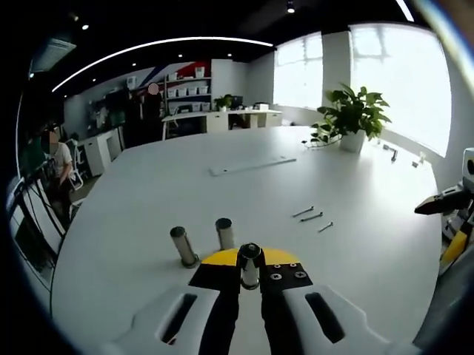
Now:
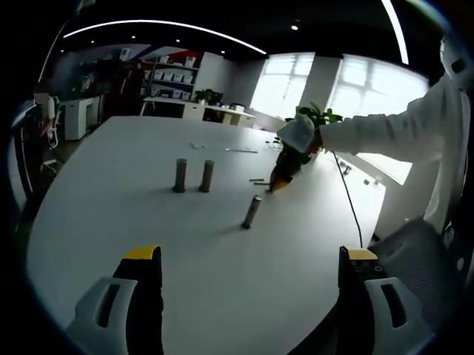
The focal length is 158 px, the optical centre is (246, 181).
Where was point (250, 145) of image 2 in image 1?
[285, 151]
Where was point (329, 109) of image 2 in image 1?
[362, 88]
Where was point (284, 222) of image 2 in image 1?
[347, 286]
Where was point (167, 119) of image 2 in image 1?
[184, 139]
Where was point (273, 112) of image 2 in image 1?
[299, 103]
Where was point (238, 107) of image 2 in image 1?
[261, 106]
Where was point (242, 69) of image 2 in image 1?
[254, 66]
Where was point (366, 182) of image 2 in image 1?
[414, 164]
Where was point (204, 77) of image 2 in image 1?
[218, 84]
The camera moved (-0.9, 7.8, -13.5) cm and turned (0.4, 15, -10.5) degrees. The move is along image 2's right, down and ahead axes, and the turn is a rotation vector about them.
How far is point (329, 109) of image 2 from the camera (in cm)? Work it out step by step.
Same point in image 1: (362, 88)
Lens distortion: too large to triangulate
Depth ~ 80.4 cm
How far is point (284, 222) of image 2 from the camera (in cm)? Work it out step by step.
Same point in image 1: (347, 286)
Lens distortion: too large to triangulate
Depth ~ 30.5 cm
